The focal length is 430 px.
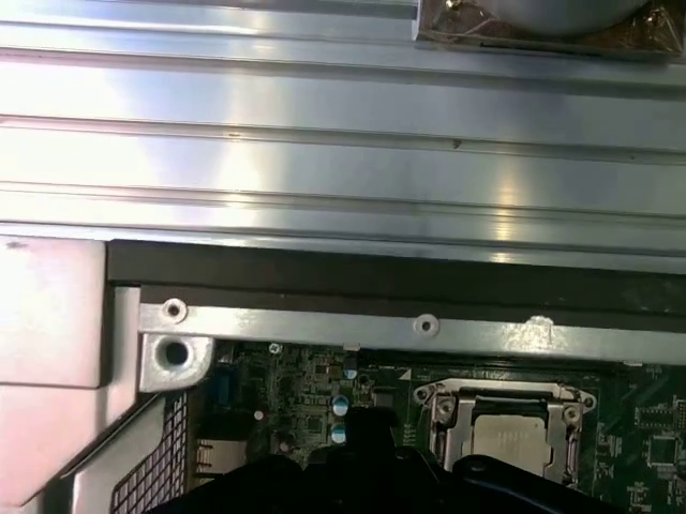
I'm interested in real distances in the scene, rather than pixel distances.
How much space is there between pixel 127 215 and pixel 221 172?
0.06 meters

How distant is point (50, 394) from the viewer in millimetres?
84

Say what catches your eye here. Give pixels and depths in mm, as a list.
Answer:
- socket [504,423]: 231 mm

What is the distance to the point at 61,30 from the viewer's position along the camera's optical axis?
0.801 ft

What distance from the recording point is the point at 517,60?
0.854 ft

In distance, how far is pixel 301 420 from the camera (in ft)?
0.78

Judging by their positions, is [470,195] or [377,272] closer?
[377,272]

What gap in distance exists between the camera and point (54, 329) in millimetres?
82

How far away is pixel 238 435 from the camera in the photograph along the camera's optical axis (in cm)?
21.3

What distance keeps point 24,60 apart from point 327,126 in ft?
0.58

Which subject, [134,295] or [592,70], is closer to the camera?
[134,295]

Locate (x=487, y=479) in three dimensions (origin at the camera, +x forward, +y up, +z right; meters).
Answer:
(0.108, -0.056, 0.038)

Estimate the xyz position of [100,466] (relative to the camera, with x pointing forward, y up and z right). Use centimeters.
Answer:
(9.9, -4.8, -5.7)

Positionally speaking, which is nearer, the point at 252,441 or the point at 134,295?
the point at 134,295

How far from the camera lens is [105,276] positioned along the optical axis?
0.08m

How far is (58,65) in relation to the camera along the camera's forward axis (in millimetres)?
241

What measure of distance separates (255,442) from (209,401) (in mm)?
35

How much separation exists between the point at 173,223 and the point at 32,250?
0.17 meters
